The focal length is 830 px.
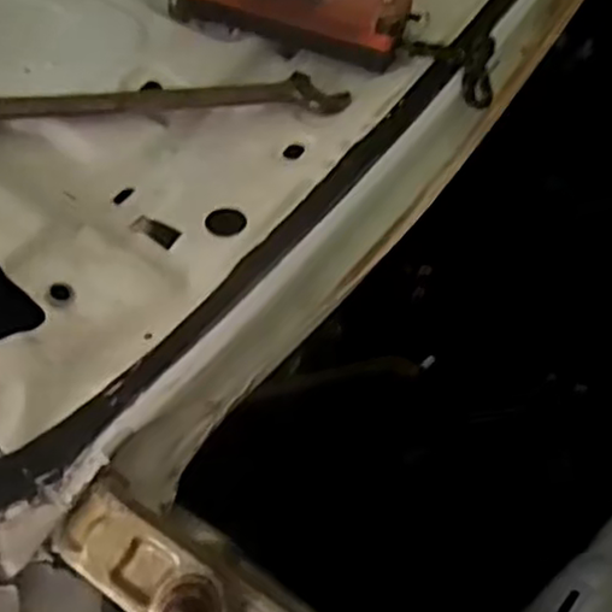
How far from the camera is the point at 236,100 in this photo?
0.524 m

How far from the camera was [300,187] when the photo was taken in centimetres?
49.7

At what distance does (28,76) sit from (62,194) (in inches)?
3.30

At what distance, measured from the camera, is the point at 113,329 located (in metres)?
0.429

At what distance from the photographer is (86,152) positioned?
1.586 ft

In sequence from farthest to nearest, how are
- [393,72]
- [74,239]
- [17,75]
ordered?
[393,72] → [17,75] → [74,239]

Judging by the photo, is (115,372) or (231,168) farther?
(231,168)

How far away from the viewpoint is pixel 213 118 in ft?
1.706

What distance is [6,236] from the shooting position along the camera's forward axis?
1.408ft

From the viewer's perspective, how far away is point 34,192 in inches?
18.18

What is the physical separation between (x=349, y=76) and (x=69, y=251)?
9.23 inches

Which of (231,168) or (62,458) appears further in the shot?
(231,168)

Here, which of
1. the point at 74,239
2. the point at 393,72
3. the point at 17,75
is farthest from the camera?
the point at 393,72

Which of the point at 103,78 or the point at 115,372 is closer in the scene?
the point at 115,372

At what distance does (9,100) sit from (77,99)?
3.9 cm

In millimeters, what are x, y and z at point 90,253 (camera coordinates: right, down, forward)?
(-116, -28, 446)

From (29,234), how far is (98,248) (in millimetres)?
36

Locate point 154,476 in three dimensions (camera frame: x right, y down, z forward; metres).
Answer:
(-0.075, 0.084, 0.417)

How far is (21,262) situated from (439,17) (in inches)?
13.59

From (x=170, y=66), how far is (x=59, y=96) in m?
0.087

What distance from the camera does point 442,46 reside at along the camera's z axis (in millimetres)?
564

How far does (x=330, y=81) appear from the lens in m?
0.558

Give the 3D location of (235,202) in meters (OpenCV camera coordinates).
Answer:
(-0.042, -0.062, 0.491)
